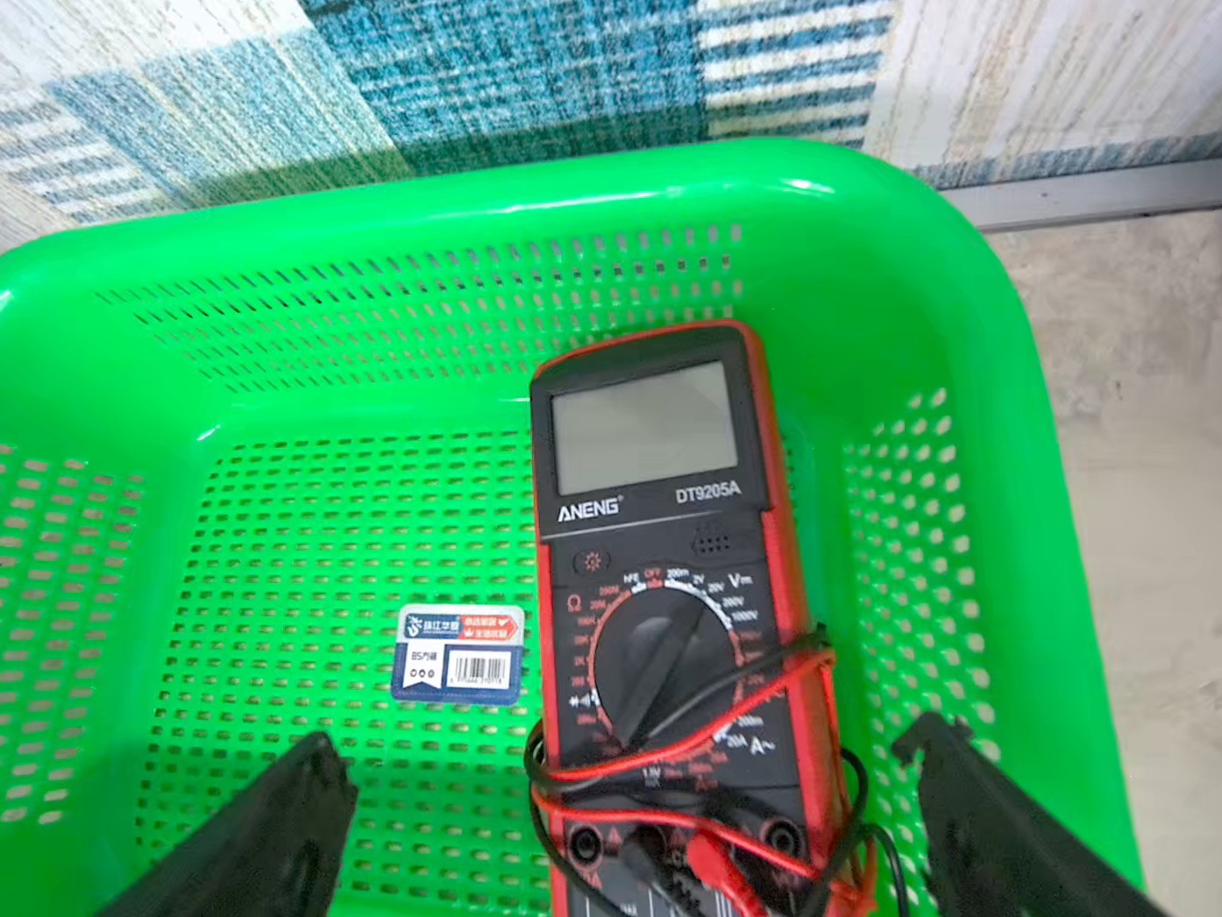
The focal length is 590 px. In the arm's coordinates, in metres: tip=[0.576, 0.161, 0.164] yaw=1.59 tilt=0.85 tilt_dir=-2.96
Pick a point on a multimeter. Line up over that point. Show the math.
Multimeter: pixel (670, 573)
Spot straight below the gripper: (680, 732)
Offset right in the image ≈ -0.002 m
Offset up in the image ≈ 0.042 m
Image right, in the arm's axes = (cos(yaw), sin(yaw)) = (cos(1.59), sin(1.59)) = (-0.019, 1.000)
Image up, in the arm's axes = (-sin(yaw), cos(yaw)) = (-1.000, -0.019)
Move = offset right × image right + offset up × image up = -0.002 × (-0.019, 1.000) + 0.042 × (-1.000, -0.019) = (-0.042, -0.003) m
New position = tip + move = (0.576, 0.161) + (-0.042, -0.003) = (0.534, 0.158) m
Length of the move = √((-0.042)² + (-0.003)²) = 0.042 m
Lined up already (within 0.02 m)? 0.042 ≥ 0.02, so no
